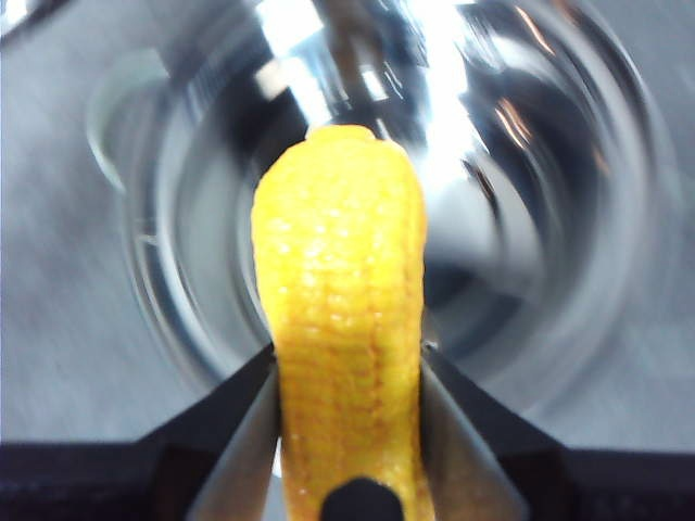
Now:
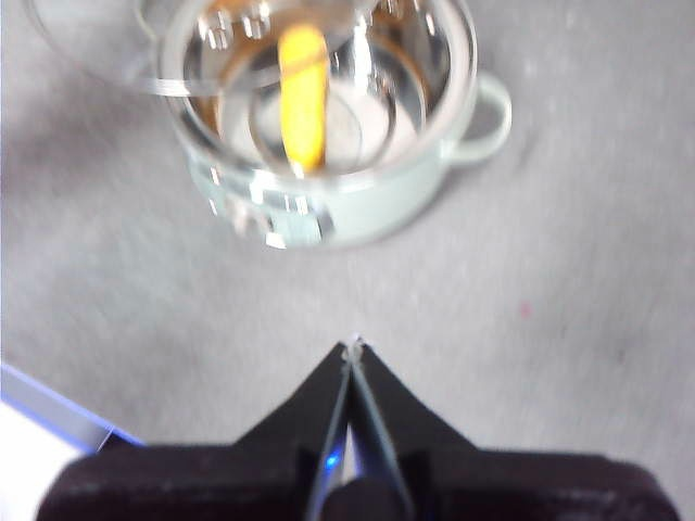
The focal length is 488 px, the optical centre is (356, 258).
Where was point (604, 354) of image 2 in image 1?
out of view
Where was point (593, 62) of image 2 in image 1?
out of view
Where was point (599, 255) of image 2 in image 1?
out of view
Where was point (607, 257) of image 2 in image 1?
out of view
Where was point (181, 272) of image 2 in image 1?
hidden
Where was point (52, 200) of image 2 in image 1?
[56, 376]
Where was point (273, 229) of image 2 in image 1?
hidden
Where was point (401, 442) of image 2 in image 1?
on the gripper
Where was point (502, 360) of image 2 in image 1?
out of view
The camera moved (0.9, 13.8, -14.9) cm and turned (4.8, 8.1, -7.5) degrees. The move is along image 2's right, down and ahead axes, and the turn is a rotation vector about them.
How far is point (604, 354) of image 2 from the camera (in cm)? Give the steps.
In image 1: out of view, so can't triangulate
Depth by eye ≈ 43.2 cm
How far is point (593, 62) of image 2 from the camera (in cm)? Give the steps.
In image 1: out of view, so can't triangulate
Depth by eye ≈ 52.5 cm
